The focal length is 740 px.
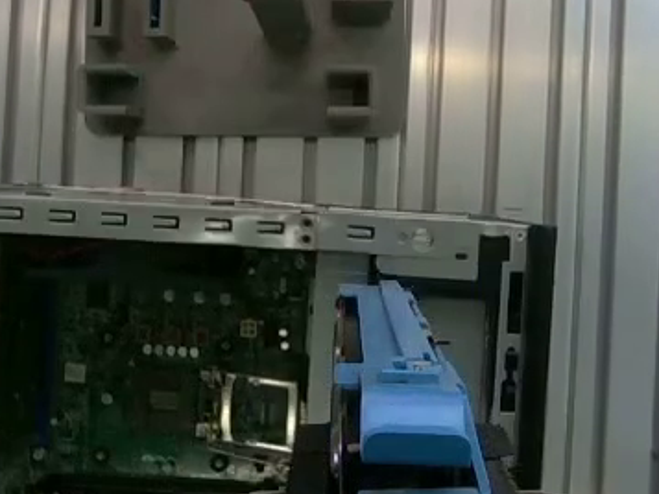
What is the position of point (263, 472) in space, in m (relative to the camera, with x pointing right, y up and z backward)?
(-0.042, -0.141, -0.477)

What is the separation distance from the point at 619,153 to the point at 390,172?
0.502 feet

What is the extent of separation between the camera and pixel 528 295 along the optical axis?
313 millimetres

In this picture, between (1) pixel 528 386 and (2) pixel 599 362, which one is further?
(2) pixel 599 362

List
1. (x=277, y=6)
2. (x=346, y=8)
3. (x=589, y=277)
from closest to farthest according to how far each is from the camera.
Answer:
1. (x=277, y=6)
2. (x=346, y=8)
3. (x=589, y=277)

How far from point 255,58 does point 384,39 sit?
0.085m

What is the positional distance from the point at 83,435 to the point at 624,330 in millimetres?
356

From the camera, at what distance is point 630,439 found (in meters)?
0.493

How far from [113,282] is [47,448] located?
0.113 meters

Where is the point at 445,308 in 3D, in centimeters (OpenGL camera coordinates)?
(5.1, -2.7, -32.5)

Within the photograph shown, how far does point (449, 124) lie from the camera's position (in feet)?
1.569

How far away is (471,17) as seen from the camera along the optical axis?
0.473 metres

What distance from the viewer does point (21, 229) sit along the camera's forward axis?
1.018ft

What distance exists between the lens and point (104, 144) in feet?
1.582

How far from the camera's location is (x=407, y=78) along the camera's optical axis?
1.560ft

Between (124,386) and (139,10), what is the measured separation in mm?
240

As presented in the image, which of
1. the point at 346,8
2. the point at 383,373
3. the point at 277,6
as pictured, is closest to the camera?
the point at 383,373

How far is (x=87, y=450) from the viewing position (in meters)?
0.478

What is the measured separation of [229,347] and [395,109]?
7.33 inches

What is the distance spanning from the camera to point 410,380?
14.9 cm

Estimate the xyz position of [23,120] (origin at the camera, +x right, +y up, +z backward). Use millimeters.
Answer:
(-203, 84, -483)

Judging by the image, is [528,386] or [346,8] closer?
[528,386]

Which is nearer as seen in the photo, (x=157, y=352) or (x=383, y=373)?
(x=383, y=373)
